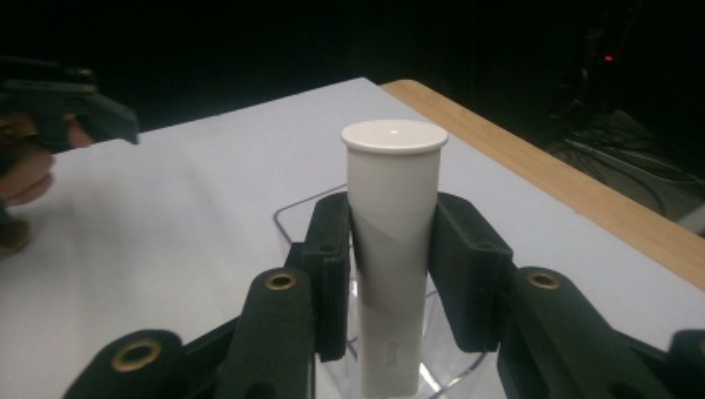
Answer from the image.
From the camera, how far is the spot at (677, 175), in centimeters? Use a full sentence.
In this image, the depth of the spot at (677, 175) is roughly 159.2 centimeters.
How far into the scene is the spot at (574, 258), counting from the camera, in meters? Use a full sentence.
The spot at (574, 258) has a depth from the camera of 0.318 meters.
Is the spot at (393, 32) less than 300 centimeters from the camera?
Yes
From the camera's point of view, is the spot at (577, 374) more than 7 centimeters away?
No
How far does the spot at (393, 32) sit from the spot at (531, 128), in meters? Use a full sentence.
Between the spot at (531, 128) and the spot at (393, 32), the distance is 0.865 meters.
